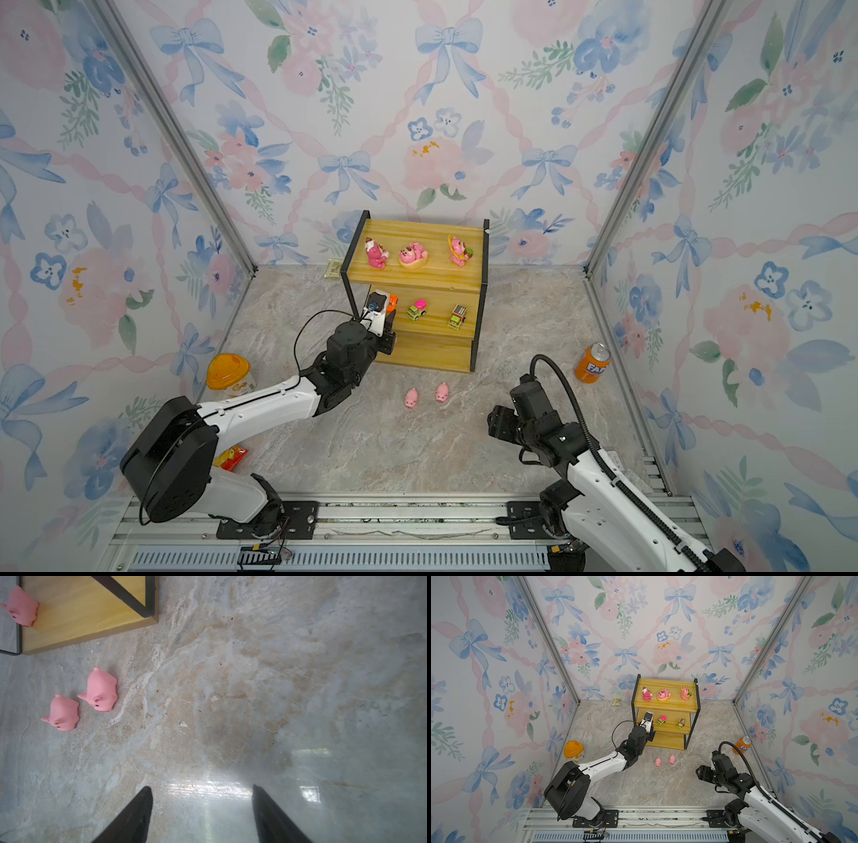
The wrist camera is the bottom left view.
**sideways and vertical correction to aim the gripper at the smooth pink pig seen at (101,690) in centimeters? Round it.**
11 centimeters to the left; 3 centimeters up

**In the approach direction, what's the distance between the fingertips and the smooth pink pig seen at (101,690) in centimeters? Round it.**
10 centimeters

